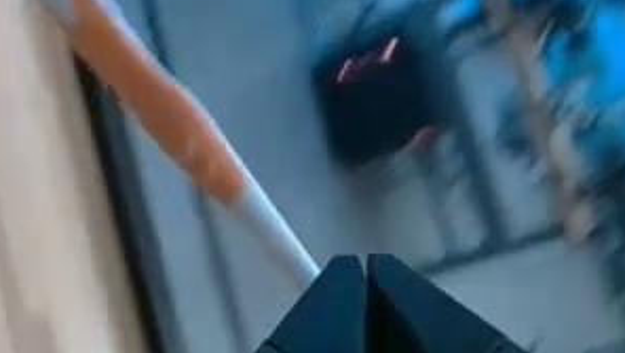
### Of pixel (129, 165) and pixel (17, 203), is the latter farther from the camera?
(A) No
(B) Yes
(A)

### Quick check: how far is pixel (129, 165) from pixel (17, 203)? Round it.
0.1 m

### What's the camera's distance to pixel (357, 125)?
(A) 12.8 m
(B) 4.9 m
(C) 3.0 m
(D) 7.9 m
(C)

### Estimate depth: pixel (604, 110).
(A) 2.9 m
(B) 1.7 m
(A)

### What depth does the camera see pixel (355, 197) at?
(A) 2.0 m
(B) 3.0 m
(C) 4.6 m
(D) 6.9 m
(B)

